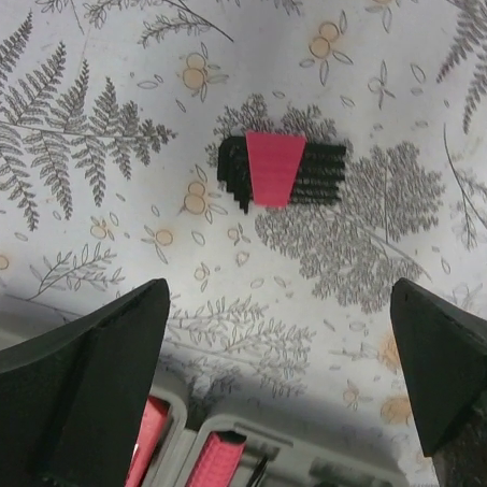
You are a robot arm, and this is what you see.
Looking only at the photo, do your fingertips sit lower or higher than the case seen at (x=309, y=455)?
Higher
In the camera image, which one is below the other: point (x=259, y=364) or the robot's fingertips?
Point (x=259, y=364)
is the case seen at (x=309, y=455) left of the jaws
No
